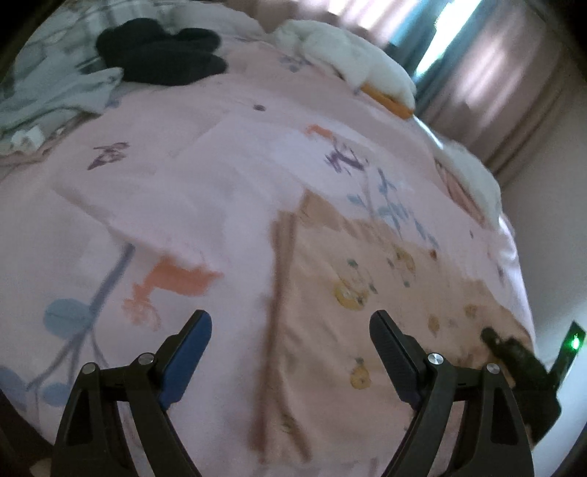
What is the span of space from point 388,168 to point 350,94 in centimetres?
29.0

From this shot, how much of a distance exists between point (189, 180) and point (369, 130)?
498 millimetres

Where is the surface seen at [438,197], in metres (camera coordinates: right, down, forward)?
(0.348, -0.131, 0.457)

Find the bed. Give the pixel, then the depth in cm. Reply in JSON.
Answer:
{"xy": [206, 176], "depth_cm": 20.1}

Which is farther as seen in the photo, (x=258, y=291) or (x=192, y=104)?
(x=192, y=104)

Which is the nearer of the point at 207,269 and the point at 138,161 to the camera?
the point at 207,269

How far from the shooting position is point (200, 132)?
9.49 inches

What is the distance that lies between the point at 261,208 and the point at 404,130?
1.861 feet

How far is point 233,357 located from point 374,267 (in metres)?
0.154

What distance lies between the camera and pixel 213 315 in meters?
0.133

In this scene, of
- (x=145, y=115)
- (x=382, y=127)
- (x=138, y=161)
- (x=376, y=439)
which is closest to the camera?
(x=376, y=439)

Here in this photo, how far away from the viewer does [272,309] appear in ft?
0.501

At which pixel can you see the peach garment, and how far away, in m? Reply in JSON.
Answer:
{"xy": [352, 330], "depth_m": 0.163}

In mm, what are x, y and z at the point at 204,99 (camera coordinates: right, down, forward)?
(-155, -263, 304)

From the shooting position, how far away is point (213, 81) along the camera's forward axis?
375 millimetres

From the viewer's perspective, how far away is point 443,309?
0.231 meters

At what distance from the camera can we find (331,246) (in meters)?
0.202

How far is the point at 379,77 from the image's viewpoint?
1.661ft

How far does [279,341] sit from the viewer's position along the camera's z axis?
0.439ft
